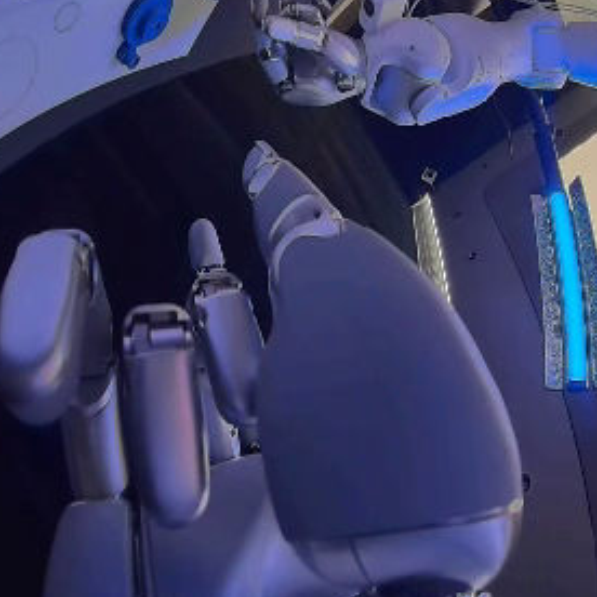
Q1. Point (531, 171) — depth? (in feet)
A1. ~6.2 feet.

Q2. Estimate the distance that separates point (528, 418) and point (531, 171). (in feet)
A2. ~5.4 feet.

Q3. how far away is point (528, 321) from the camera in this shot
(in feet)
A3. ~4.7 feet.

Q4. Which would the camera see as farther away: point (180, 7) or point (334, 122)?
A4. Point (334, 122).

Q5. Tell me the distance between the camera and point (511, 174). (in feet)
A5. ~6.8 feet.

Q6. What distance separates point (528, 418) from the camera? (in feet)
A6. ~4.0 feet.

